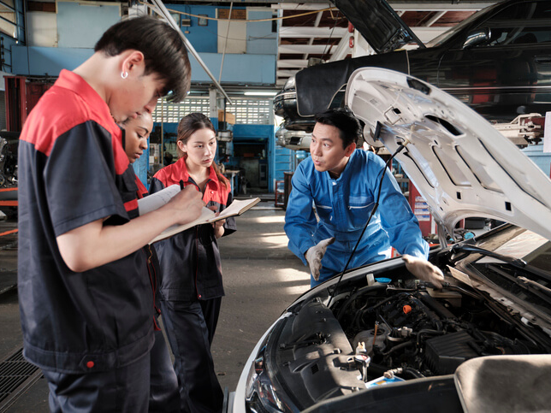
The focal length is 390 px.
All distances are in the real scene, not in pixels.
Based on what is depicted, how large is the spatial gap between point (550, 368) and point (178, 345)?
5.28 feet

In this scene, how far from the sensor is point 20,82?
9.71 metres

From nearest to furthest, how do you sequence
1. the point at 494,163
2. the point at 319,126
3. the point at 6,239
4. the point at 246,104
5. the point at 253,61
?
the point at 494,163 → the point at 319,126 → the point at 6,239 → the point at 253,61 → the point at 246,104

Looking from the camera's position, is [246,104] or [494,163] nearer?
[494,163]

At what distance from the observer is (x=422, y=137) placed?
4.97 feet

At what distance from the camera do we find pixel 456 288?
1.77 m

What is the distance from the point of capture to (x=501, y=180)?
1.17 meters

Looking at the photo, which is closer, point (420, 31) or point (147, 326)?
point (147, 326)

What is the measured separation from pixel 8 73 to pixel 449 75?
1263 centimetres

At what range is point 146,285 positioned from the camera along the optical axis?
3.36ft

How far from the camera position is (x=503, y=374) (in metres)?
0.88

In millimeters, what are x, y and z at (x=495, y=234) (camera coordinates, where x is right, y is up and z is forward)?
(1178, -151, 2083)

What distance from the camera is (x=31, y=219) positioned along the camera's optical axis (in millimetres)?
872

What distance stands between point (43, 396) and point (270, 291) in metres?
2.41

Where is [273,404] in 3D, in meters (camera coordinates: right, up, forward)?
(-0.01, -0.60, 1.18)

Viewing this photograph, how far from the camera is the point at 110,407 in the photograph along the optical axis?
945 mm

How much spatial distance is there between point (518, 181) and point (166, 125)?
47.3 feet

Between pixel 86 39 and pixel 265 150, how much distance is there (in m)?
7.38

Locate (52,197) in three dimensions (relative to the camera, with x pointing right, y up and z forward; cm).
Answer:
(-45, 2, 81)

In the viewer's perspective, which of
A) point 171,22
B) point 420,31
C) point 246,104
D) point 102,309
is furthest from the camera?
point 246,104

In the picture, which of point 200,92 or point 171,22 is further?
point 200,92

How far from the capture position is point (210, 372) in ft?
6.55

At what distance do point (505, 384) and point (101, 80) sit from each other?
1.15m
